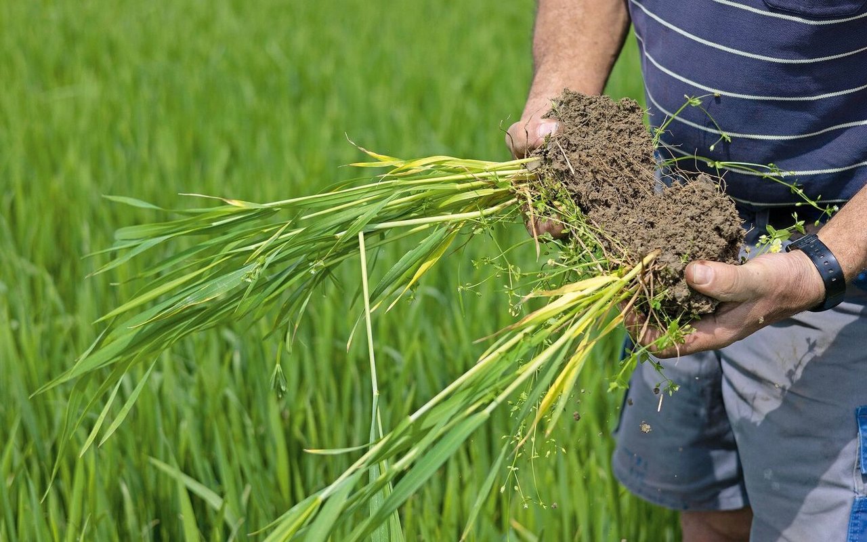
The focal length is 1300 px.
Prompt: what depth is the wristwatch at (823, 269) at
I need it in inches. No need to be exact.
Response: Roughly 44 inches

